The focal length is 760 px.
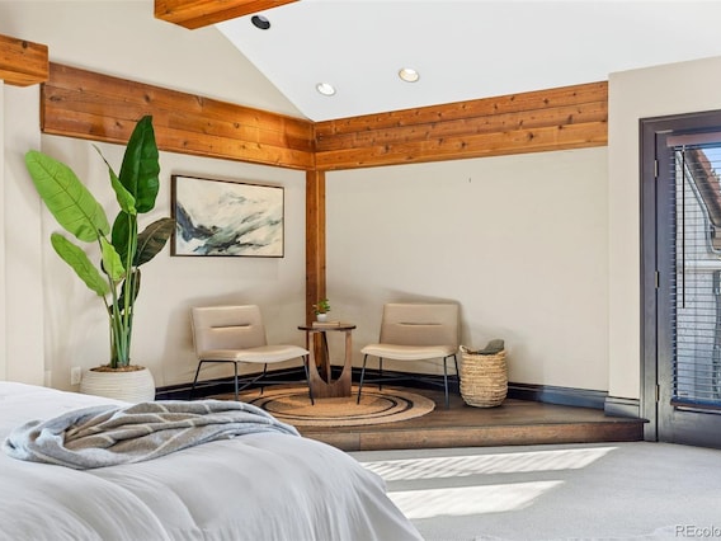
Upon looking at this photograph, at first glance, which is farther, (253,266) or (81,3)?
(253,266)

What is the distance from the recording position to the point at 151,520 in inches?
62.5

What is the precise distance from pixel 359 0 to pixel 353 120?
146cm

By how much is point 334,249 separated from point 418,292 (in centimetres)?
94

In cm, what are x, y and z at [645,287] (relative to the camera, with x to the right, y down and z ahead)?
(183, 11, 489)

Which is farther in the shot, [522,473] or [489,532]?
[522,473]

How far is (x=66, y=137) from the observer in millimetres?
4908

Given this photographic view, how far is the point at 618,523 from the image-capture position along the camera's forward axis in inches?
132

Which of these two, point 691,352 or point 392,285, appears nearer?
point 691,352

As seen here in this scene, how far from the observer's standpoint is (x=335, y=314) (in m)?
6.74

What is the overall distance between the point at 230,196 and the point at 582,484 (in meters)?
3.44

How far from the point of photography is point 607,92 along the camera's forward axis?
16.9 feet

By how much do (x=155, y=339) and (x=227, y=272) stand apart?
0.86 meters

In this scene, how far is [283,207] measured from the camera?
6.50 metres

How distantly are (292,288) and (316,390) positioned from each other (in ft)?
3.89

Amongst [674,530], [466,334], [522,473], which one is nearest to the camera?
[674,530]

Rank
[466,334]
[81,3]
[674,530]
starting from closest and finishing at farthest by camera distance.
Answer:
[674,530] → [81,3] → [466,334]

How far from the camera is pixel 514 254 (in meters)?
5.78

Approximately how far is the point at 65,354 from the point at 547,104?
147 inches

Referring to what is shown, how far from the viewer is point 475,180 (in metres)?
5.97

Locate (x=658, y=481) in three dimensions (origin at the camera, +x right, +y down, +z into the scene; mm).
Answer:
(1554, 1104, 3973)

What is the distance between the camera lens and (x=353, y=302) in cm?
666

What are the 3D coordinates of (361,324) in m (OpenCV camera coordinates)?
(0.01, 0.47, 6.61)
